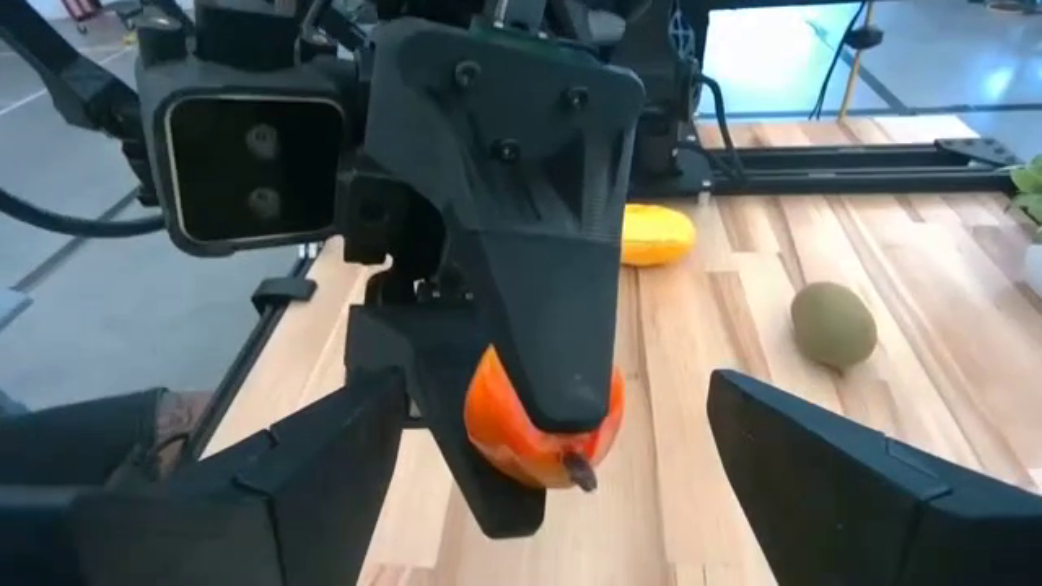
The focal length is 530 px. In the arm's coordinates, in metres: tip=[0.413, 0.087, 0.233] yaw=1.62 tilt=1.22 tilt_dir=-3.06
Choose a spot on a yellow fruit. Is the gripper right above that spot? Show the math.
Yellow fruit: pixel (656, 227)
Where the gripper would land: (568, 386)
Error right in the picture ≈ 0.102 m
Error up in the picture ≈ 0.339 m
Picture right, in the arm's axes = (cos(yaw), sin(yaw)) = (cos(1.62), sin(1.62)) = (-0.049, 0.999)
Picture up, in the arm's axes = (-sin(yaw), cos(yaw)) = (-0.999, -0.049)
Move = error right * picture right + error up * picture up = 0.102 * (-0.049, 0.999) + 0.339 * (-0.999, -0.049) = (-0.344, 0.085) m
Goal = tip + move = (0.413, 0.087) + (-0.344, 0.085) = (0.069, 0.172) m
Distance to move = sqrt((-0.344)^2 + 0.085^2) = 0.354 m
Lined up (within 0.02 m)? 0.354 >= 0.02, so no
